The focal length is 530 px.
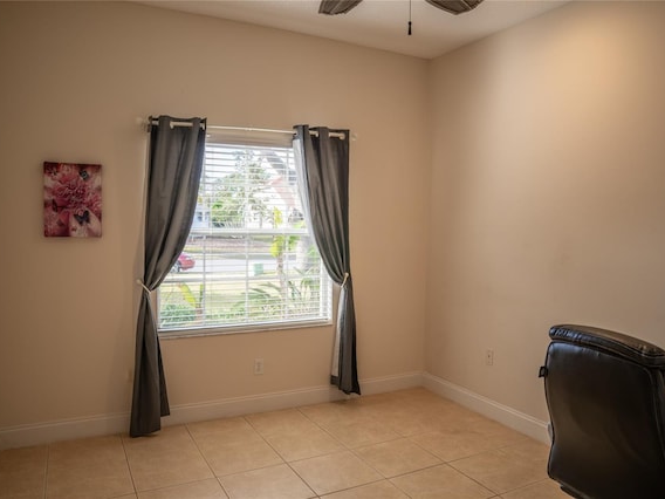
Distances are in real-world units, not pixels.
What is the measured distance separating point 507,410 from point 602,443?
1.95 meters

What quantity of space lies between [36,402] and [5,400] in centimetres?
18

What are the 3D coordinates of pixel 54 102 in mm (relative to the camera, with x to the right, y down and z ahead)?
(-1790, -947, 3415)

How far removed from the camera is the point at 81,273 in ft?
11.5

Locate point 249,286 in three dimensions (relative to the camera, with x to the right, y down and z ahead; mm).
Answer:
(-633, 283, 4054)

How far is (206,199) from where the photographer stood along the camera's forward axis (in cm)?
388

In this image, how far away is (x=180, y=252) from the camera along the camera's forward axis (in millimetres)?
3737

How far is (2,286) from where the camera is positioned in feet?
11.0

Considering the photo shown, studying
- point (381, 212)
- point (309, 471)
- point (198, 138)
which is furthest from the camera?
point (381, 212)

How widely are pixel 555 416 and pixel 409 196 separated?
8.98 feet

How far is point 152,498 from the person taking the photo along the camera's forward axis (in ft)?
9.14

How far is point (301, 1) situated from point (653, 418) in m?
3.11

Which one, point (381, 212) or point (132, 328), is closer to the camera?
point (132, 328)

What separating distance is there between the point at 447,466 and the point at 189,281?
2.15 metres

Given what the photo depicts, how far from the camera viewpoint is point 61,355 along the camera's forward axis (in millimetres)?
3485

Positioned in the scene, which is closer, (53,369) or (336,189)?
(53,369)

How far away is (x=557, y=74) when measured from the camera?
3.49 m

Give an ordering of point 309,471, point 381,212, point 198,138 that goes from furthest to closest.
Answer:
point 381,212
point 198,138
point 309,471

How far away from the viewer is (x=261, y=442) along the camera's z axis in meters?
3.52

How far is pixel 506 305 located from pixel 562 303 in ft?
1.64

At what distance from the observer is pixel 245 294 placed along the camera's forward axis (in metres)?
4.04

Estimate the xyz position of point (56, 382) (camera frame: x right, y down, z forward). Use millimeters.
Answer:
(-1806, 870, 3474)
